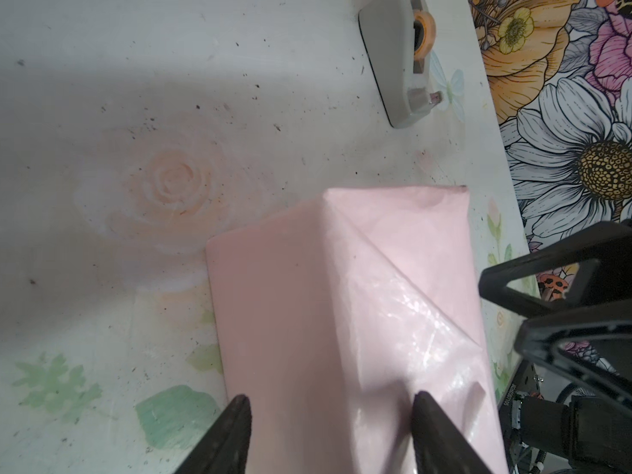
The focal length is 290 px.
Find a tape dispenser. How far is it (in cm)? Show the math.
Pixel: (399, 66)
Edges: (372, 69), (431, 50)
Apparent size = √((431 - 372)² + (69 - 50)²) = 62 px
True size ≈ 6.1 cm
Depth = focal length × true size / apparent size = 290 × 6.1 / 62 = 28.5 cm
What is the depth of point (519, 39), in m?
0.531
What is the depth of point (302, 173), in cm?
23.6
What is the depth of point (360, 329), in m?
0.080
